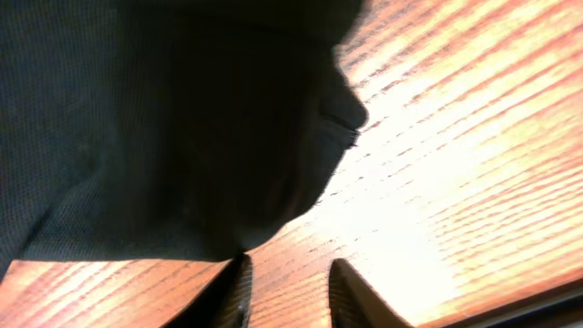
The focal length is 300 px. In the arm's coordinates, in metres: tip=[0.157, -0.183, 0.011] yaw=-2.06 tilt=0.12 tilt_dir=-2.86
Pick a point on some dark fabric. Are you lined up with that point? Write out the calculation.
Dark fabric: pixel (183, 115)
Going straight down, the gripper lands at: (285, 221)
Error right in the image ≈ -0.028 m
Error up in the image ≈ 0.047 m
Image right, in the arm's axes = (cos(yaw), sin(yaw)) = (cos(-2.06), sin(-2.06)) = (-0.470, -0.883)
Image up, in the arm's axes = (-sin(yaw), cos(yaw)) = (0.883, -0.470)
Move = error right · image right + error up · image up = -0.028 · (-0.470, -0.883) + 0.047 · (0.883, -0.470) = (0.055, 0.003) m
New position = tip + move = (0.157, -0.183) + (0.055, 0.003) = (0.212, -0.180) m
Distance to move = √(0.055² + 0.003²) = 0.055 m
Lined up (within 0.02 m)? 0.055 ≥ 0.02, so no
